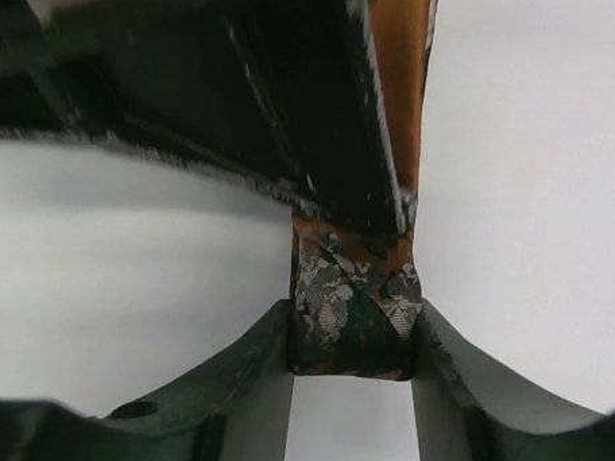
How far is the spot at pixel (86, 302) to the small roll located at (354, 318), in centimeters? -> 10.4 centimeters
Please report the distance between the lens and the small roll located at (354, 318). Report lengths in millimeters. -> 137 millimeters
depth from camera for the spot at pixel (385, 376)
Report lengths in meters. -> 0.138 meters
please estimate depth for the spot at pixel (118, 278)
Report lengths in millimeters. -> 187 millimeters
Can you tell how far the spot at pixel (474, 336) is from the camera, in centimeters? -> 17.0 centimeters
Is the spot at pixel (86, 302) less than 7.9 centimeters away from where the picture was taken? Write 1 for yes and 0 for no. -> 0
